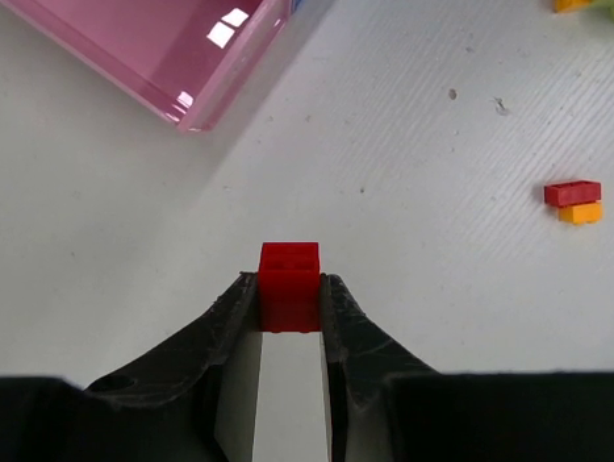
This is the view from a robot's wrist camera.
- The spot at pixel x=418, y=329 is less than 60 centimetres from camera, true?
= Yes
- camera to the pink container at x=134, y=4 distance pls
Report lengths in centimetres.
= 25.8
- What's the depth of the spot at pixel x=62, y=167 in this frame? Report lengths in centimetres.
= 27.5
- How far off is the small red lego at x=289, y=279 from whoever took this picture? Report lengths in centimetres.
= 13.3
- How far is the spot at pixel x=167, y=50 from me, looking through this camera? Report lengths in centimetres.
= 26.3
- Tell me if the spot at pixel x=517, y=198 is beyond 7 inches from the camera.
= Yes
